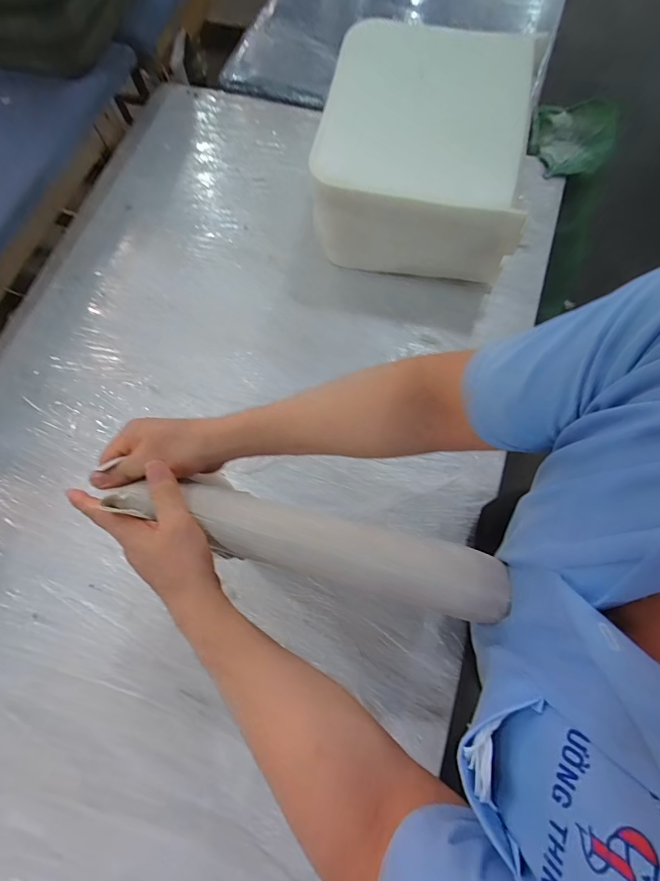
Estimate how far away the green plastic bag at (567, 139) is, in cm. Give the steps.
Opposite edges: (529, 139), (615, 139)
True size: about 22.5 cm
Size in the image = 615 - 529 = 86 px
Focal length: about 390 px
Depth = focal length * true size / size in the image = 390 * 22.5 / 86 = 102.0 cm
